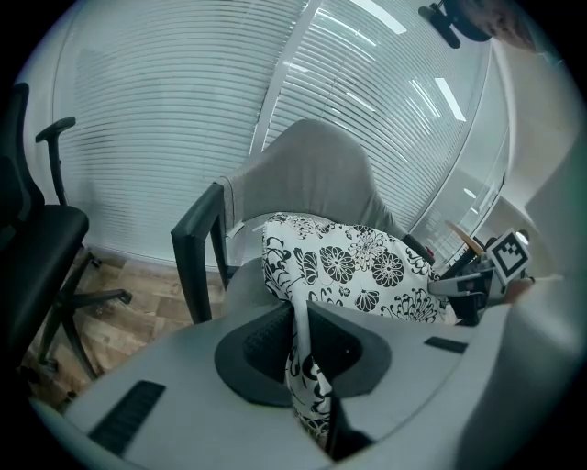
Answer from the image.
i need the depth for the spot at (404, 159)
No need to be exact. Around 0.50 metres
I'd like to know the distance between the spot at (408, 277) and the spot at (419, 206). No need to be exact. Around 0.82 metres
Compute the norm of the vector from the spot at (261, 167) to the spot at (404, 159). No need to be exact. Around 0.68 metres
